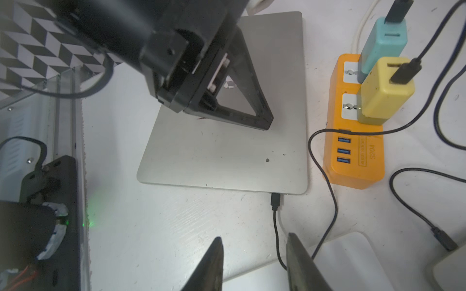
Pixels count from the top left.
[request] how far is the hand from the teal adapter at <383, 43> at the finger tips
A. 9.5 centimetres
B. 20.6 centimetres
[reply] B. 20.6 centimetres
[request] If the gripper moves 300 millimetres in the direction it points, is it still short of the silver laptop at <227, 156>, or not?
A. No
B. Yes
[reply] A. No
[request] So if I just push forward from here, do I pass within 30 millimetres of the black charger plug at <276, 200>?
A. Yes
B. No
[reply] B. No
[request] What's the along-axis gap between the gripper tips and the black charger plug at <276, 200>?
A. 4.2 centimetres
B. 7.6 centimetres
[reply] B. 7.6 centimetres
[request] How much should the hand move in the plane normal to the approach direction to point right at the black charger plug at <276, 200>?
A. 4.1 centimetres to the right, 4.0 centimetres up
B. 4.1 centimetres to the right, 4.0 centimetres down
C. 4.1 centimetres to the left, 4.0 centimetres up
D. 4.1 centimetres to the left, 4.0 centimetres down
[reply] B. 4.1 centimetres to the right, 4.0 centimetres down
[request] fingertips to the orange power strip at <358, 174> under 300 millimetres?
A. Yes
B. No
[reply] A. Yes
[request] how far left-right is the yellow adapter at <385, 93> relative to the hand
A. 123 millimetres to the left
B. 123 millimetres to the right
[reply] B. 123 millimetres to the right
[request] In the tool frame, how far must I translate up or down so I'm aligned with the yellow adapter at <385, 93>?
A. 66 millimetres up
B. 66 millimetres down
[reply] A. 66 millimetres up
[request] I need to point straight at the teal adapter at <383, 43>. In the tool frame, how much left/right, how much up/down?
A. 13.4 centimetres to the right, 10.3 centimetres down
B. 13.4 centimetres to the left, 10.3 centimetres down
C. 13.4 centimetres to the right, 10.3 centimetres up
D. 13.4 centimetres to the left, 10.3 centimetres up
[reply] C. 13.4 centimetres to the right, 10.3 centimetres up
